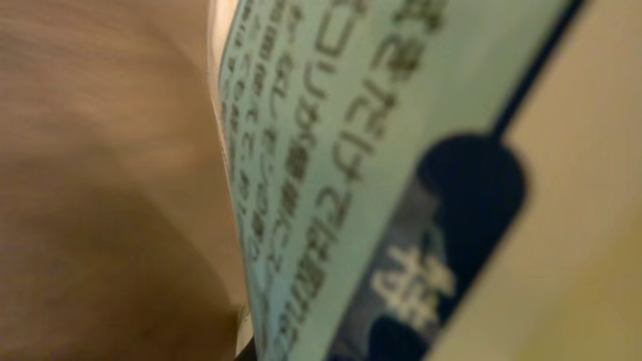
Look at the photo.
Tell me by how much the point at (168, 93) is farther from the camera than the point at (111, 223). Answer in a sentence. -> The gap is 60 mm.
From where this photo was taken, how far away is the point at (156, 213)? Answer in a sentence. -> The depth is 164 mm.
How far does the camera sit from the point at (33, 210)? Answer in a sentence. -> The camera is 117 mm from the point at (33, 210).
The point at (80, 315) is how far from the camera? Tell me briefly. -> Looks like 119 mm.
